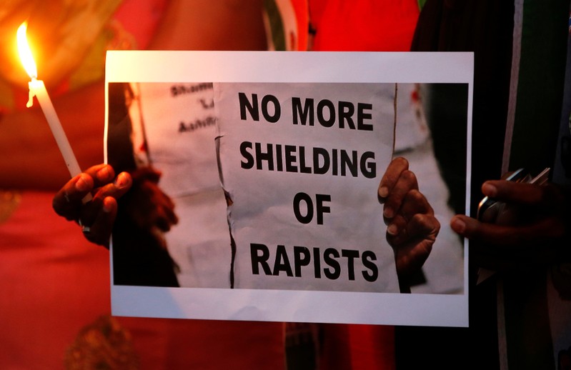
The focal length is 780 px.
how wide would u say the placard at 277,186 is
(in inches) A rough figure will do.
12 inches
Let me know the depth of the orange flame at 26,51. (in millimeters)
637 millimeters
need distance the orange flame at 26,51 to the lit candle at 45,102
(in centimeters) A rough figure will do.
5 centimeters
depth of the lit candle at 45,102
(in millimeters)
629 millimeters
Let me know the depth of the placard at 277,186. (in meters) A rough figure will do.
0.64 meters
